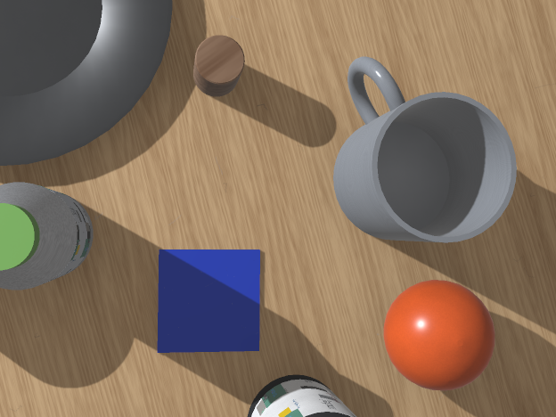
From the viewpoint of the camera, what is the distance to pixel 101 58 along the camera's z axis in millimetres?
439

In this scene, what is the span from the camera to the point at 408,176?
46.9 cm

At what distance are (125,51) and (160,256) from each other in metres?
0.130

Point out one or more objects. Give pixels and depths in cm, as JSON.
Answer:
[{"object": "tile", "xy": [208, 300], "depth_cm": 44.9}, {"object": "cylinder", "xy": [218, 65], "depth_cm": 41.5}, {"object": "mug", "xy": [422, 164], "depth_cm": 47.1}, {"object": "bottle", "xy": [25, 235], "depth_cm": 31.5}]

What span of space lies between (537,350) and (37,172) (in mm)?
349

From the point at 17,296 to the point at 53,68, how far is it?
143 millimetres

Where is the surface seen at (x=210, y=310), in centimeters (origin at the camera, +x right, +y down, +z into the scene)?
(-4.3, 6.5, 44.9)

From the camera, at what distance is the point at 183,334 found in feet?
1.465

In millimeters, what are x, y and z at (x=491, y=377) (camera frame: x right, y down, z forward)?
(143, 113, 478)

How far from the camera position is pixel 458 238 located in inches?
15.01

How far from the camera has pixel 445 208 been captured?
1.528 feet

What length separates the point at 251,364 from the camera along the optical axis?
454 mm

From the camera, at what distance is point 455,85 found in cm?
48.0

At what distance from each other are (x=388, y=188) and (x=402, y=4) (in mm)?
126

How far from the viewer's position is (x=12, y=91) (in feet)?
1.423
